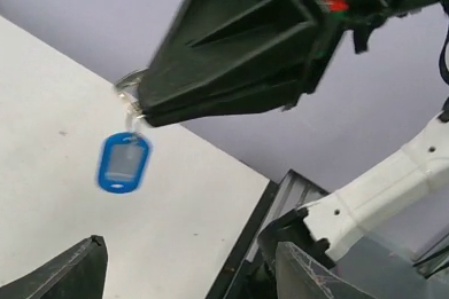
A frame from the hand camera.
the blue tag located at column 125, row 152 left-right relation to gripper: Left
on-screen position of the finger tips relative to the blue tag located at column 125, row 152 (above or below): Below
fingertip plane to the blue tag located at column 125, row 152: 2 in
